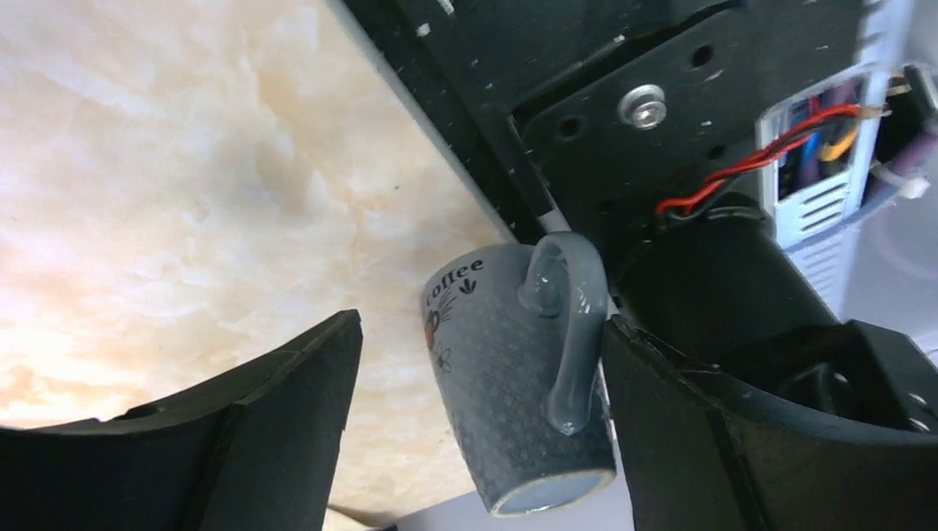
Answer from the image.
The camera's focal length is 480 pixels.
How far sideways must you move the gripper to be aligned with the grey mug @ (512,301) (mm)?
right by 12

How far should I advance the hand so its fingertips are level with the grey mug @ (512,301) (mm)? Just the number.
15

